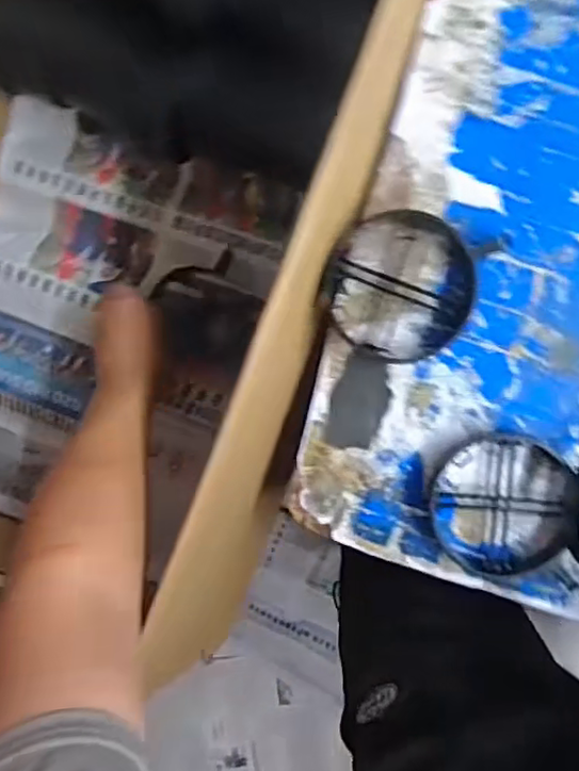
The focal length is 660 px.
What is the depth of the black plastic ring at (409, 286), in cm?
45.5
